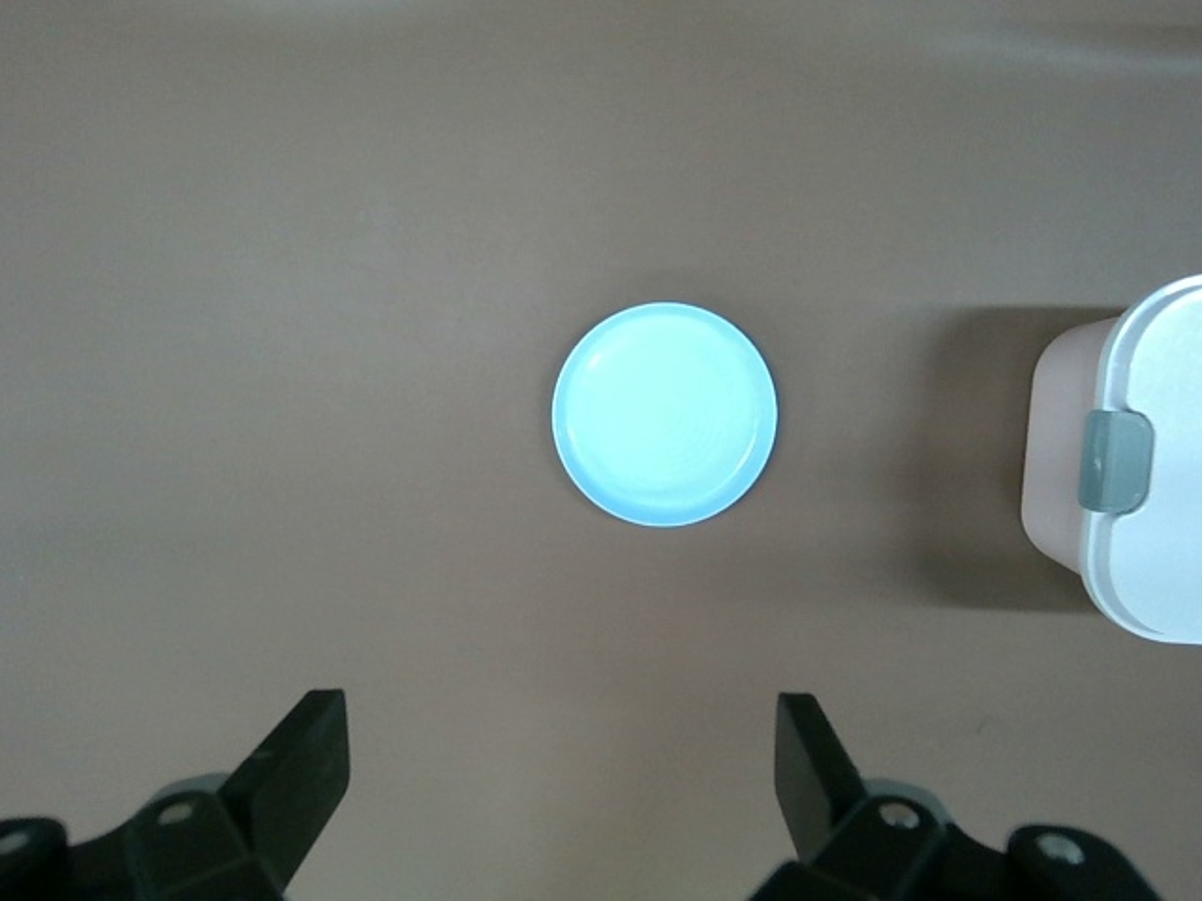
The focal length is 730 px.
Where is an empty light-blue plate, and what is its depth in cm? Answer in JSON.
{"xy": [663, 415], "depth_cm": 61.3}
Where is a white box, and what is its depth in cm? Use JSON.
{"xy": [1150, 562], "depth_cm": 46.4}
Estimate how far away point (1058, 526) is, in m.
0.539
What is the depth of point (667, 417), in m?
0.613
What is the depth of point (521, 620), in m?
0.646
